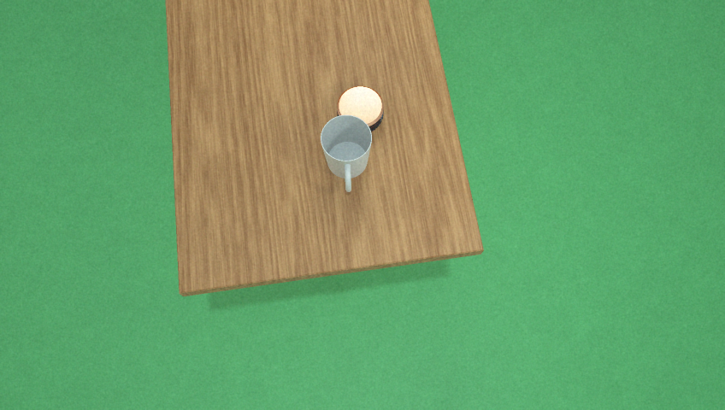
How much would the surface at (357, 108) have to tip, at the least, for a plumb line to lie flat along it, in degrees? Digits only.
90

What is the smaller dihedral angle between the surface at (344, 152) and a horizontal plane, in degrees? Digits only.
0

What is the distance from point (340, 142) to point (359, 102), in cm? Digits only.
8

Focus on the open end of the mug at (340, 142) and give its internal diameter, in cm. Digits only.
8

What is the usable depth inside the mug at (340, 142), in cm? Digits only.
9

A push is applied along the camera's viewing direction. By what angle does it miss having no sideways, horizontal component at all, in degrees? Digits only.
20

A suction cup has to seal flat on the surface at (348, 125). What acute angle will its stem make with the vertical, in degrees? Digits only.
86

